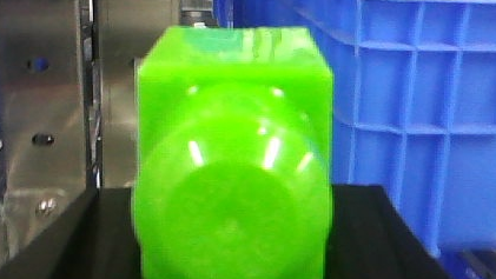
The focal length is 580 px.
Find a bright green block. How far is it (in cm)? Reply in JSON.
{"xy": [235, 97], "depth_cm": 9.0}
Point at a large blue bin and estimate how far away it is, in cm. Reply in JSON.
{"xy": [425, 73], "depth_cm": 33.2}
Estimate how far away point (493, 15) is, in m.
0.325
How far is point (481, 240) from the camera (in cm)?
37.0
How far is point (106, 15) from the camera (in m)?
0.333
